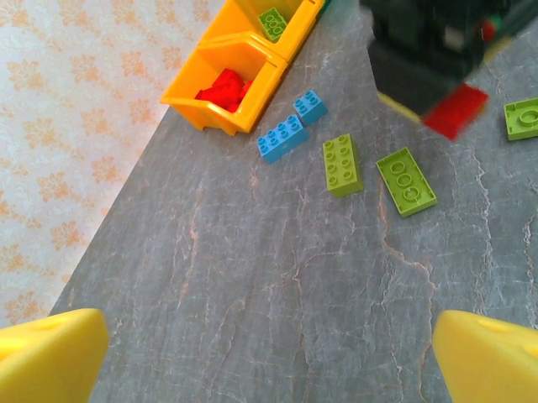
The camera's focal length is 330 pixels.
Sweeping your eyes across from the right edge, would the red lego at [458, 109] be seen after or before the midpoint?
before

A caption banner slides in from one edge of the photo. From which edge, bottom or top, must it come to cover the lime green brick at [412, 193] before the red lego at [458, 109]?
bottom

